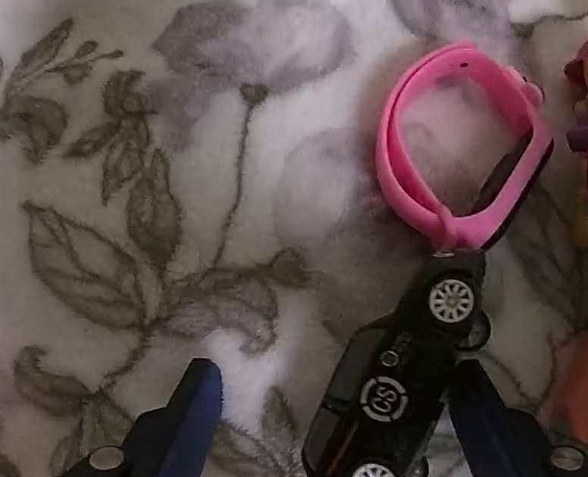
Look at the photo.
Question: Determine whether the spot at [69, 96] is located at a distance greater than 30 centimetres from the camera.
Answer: no

